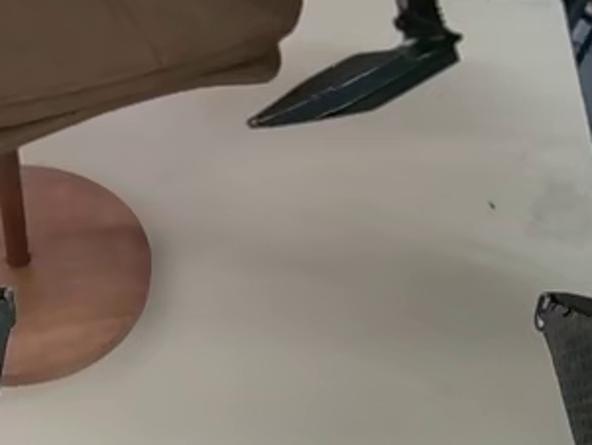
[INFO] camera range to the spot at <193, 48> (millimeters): 258
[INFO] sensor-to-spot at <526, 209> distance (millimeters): 519
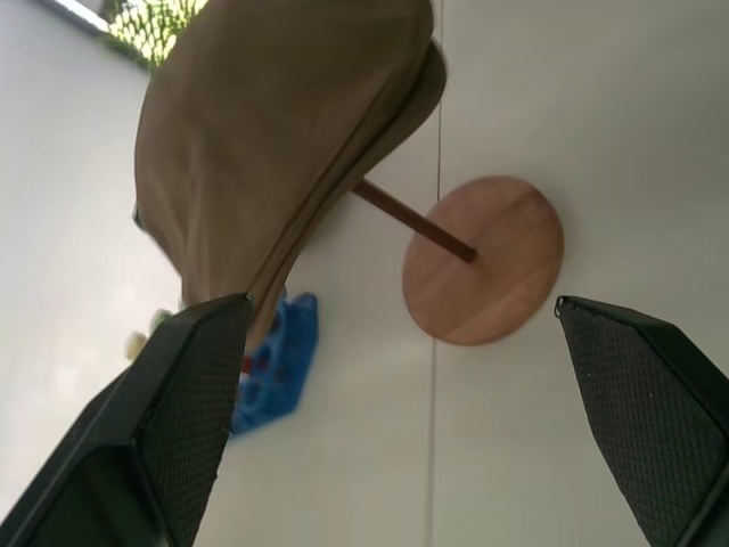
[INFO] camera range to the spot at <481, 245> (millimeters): 364
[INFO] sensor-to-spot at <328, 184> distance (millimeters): 186
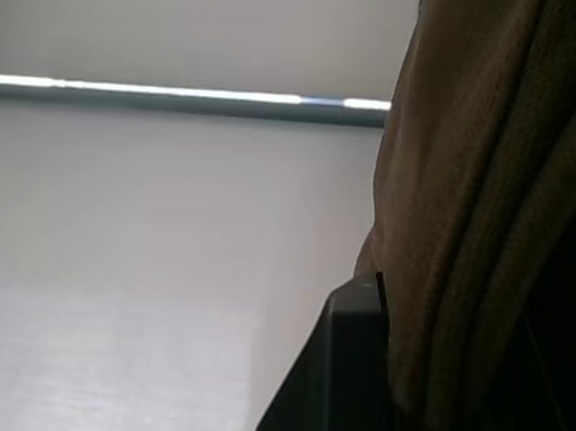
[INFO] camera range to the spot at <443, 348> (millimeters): 62
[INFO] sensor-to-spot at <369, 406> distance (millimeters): 60
